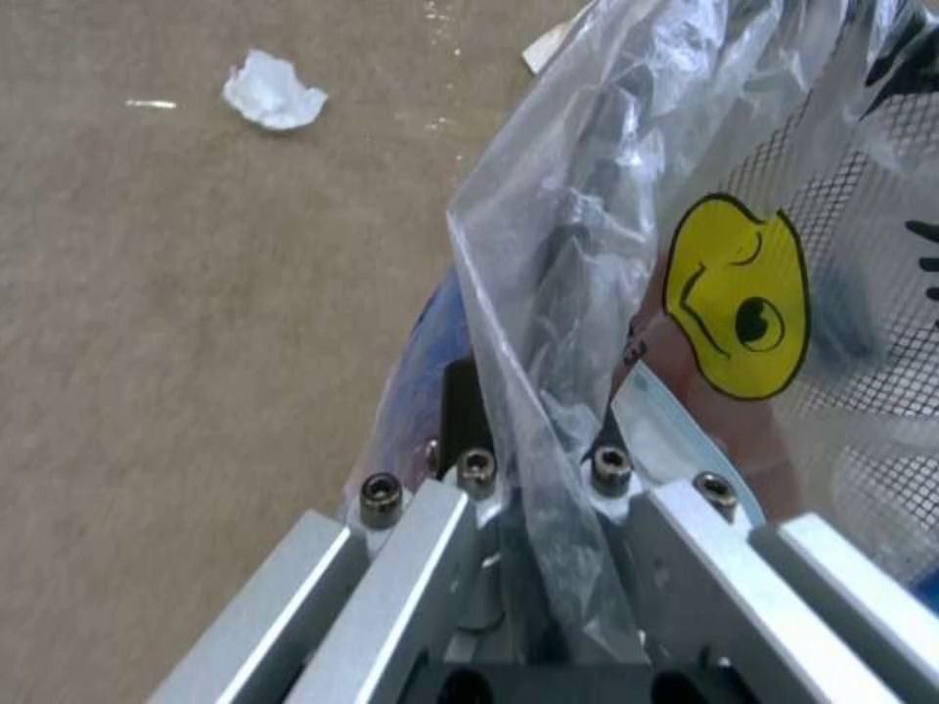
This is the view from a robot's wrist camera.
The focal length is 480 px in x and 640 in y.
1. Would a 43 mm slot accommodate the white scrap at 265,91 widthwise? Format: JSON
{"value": false}
